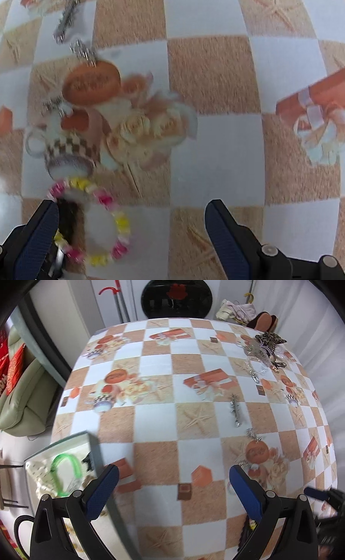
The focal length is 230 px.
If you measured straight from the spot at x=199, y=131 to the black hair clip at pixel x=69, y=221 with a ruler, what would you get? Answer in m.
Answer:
around 0.118 m
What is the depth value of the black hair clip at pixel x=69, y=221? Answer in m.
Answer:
around 0.159 m
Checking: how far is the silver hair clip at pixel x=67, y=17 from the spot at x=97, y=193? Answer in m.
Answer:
around 0.172 m
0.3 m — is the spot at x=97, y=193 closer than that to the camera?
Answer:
yes
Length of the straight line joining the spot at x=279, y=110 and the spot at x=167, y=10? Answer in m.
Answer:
around 0.121 m
